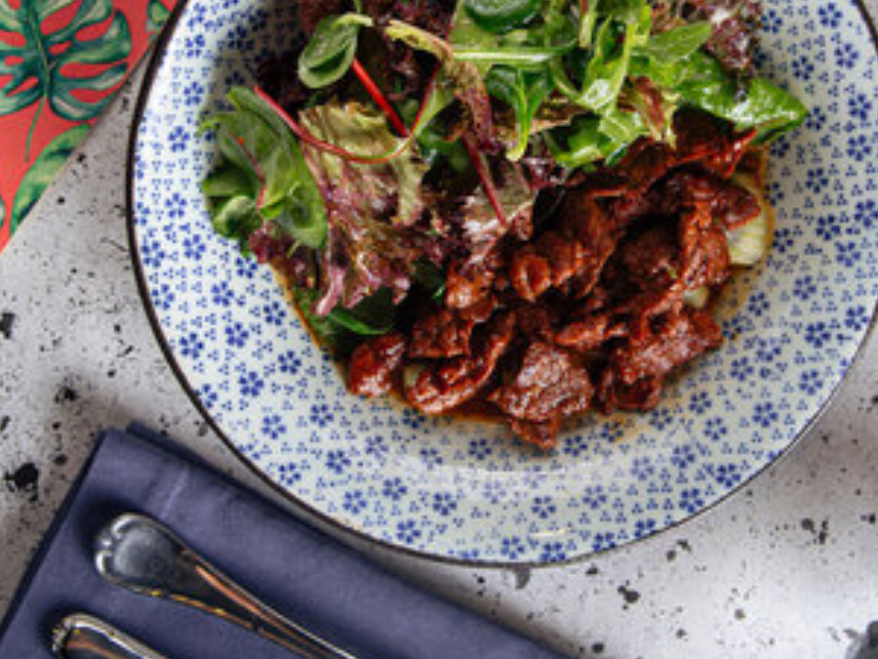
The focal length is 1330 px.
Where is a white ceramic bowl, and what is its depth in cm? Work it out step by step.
Location: (463, 455)
Endpoints: (188, 391), (873, 33)
Span in the image = √((873 - 188)² + (391 - 33)²) = 773 px
Actual span ≈ 26.0 cm
Depth = focal length · actual span / span in the image = 1330 · 26.0 / 773 = 44.7 cm
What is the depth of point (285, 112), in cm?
42.5
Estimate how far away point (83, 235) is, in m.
0.50
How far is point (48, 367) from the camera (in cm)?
50.2
